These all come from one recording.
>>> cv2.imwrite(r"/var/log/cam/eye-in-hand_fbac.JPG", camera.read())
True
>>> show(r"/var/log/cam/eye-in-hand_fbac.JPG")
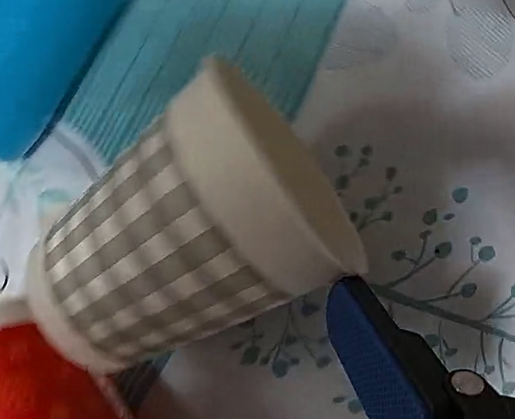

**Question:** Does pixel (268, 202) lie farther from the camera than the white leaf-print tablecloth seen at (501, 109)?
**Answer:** No.

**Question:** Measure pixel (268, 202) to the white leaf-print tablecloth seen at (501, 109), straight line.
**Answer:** 10.4 cm.

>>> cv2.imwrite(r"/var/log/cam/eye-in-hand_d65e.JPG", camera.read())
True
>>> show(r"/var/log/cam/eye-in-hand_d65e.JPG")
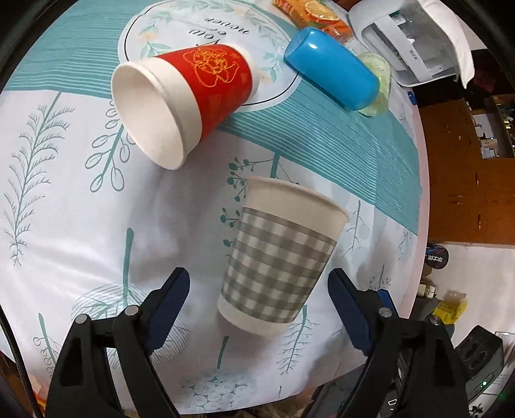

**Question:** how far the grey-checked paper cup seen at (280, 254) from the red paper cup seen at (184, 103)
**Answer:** 8.3 cm.

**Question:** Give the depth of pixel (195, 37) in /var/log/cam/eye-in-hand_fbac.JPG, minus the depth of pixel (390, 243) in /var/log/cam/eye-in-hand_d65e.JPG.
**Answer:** -6.8 cm.

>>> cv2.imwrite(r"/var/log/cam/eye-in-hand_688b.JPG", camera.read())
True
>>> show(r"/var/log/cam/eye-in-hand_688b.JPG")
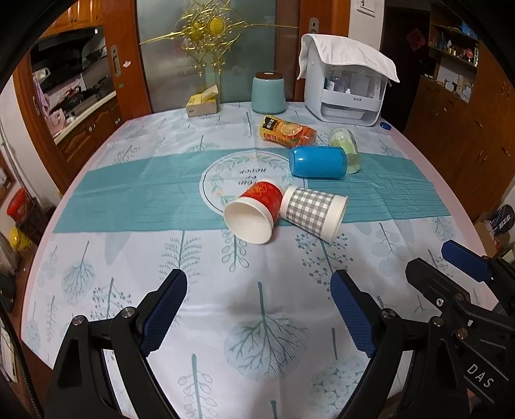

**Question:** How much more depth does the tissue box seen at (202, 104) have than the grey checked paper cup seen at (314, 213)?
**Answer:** 30.5 cm.

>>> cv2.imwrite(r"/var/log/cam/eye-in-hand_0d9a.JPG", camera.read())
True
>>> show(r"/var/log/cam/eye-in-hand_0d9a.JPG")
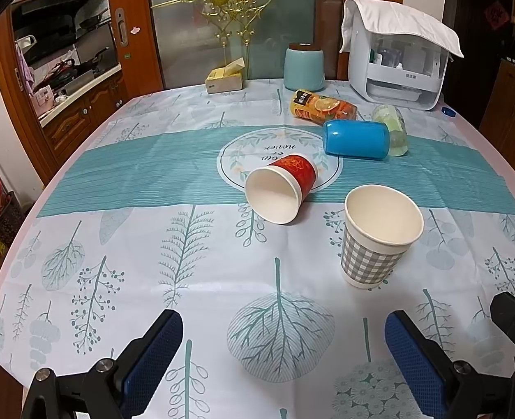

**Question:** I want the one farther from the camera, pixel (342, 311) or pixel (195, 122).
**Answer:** Pixel (195, 122).

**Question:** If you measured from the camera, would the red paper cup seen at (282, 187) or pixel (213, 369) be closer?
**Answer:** Pixel (213, 369).

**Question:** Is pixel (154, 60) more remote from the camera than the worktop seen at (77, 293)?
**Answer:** Yes.

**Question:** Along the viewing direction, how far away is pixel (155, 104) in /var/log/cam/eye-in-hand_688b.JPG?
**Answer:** 64.5 cm.

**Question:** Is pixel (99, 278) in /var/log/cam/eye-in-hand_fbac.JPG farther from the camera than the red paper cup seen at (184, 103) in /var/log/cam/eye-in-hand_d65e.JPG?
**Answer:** Yes.

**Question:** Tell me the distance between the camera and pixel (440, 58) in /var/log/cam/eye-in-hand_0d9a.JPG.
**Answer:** 45.8 cm.

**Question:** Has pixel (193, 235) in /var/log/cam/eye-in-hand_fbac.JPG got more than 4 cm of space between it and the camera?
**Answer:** Yes.

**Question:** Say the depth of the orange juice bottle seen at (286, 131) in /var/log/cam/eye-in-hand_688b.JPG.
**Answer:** 40.6 cm.

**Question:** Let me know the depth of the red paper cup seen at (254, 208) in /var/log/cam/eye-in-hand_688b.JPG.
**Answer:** 23.7 cm.

